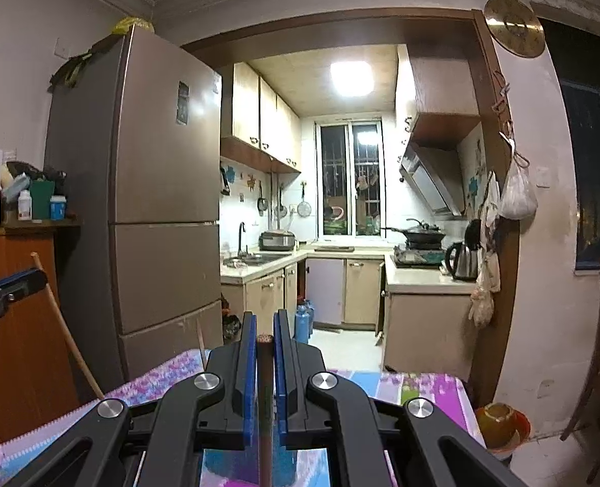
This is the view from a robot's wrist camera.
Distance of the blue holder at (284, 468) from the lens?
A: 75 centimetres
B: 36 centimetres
B
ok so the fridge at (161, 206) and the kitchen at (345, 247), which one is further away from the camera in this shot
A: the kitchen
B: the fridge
A
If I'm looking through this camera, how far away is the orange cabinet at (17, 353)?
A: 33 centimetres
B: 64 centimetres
B
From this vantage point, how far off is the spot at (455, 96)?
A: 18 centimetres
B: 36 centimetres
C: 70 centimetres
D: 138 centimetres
D
